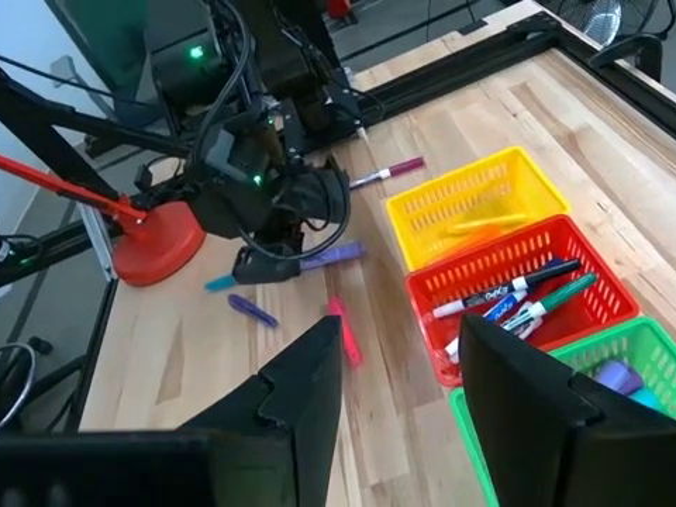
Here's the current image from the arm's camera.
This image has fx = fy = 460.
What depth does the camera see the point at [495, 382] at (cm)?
Approximately 8.1 cm.
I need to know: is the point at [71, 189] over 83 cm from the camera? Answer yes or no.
No.
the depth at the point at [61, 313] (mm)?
Approximately 2231 mm.
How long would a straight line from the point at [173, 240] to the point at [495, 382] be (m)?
Approximately 0.634 m.
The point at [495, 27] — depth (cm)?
Approximately 74.6 cm.
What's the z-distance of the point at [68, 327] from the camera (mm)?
Approximately 2131 mm.
